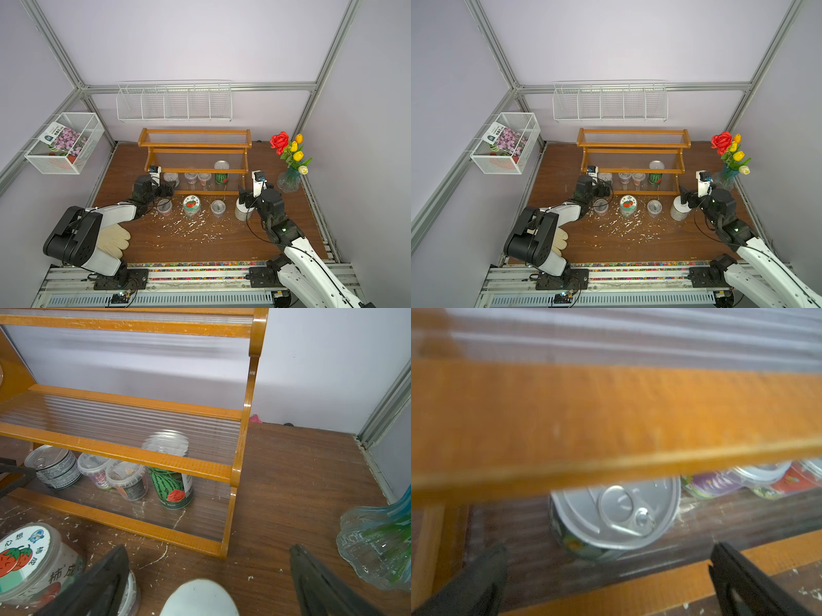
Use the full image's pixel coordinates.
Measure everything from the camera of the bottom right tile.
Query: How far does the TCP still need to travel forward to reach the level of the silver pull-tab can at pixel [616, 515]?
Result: About 1.7 centimetres, forward only.
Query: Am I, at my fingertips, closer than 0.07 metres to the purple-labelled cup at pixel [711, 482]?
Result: No
